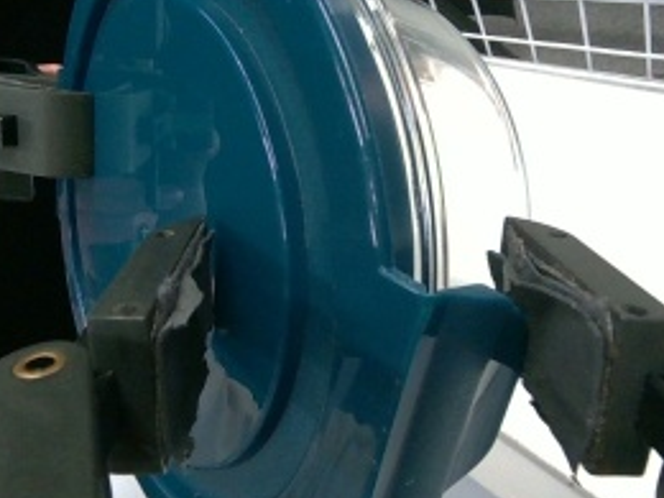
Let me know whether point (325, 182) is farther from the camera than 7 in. No.
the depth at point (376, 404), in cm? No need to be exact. The z-distance from the camera to point (376, 404) is 7 cm.
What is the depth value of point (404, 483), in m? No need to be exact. The estimated depth of point (404, 483) from the camera is 0.08 m.
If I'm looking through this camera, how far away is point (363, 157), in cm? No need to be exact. From where the picture was taken, point (363, 157) is about 7 cm away.
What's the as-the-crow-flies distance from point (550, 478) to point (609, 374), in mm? As the crow flies, point (550, 478) to point (609, 374) is 303 mm.
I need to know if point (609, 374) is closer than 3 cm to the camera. No.
